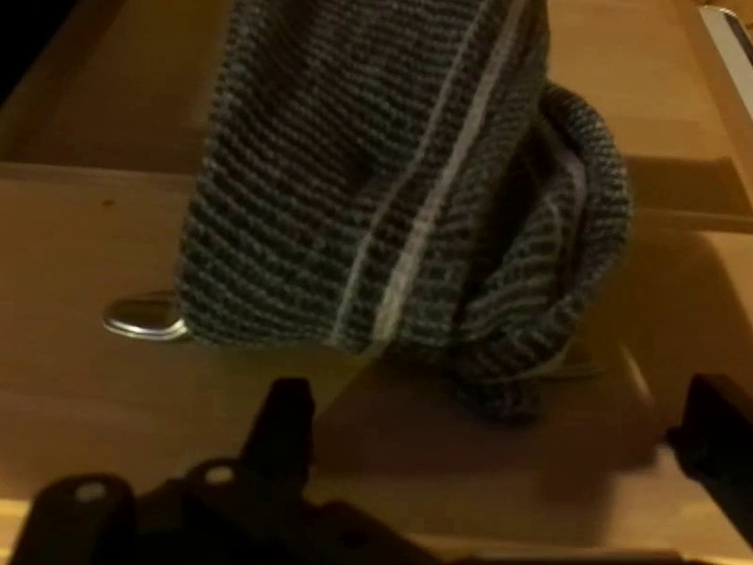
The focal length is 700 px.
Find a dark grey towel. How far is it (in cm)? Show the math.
Pixel: (373, 191)
Edge pixels: (206, 141), (626, 233)
Apparent size = √((626 - 206)² + (233 - 141)²) = 430 px
Actual size ≈ 10.0 cm
Depth = focal length · actual size / apparent size = 700 · 10.0 / 430 = 16.3 cm
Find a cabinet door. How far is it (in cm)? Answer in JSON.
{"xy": [639, 76], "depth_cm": 36.5}
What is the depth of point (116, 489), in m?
0.106
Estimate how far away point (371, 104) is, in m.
0.178
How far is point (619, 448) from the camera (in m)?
0.164
